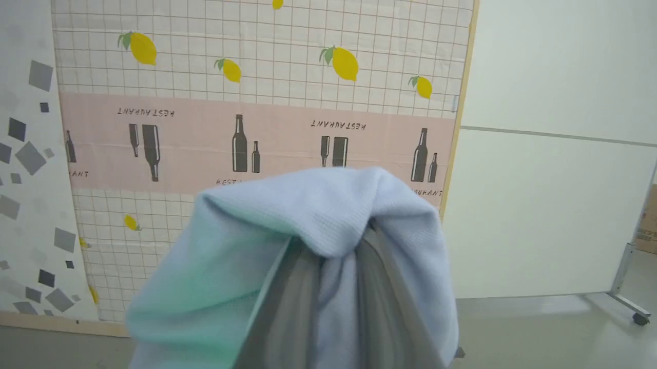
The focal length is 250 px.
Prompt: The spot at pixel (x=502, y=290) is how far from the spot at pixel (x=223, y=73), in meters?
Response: approximately 1.561 meters

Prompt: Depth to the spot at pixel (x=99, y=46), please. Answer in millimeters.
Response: approximately 690 millimeters

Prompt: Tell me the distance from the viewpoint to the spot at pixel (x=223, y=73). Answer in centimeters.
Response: approximately 74.0 centimeters

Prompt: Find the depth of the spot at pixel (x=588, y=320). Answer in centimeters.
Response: approximately 120.0 centimeters

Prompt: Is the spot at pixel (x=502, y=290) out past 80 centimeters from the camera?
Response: yes

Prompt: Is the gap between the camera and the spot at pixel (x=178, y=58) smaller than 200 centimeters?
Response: yes

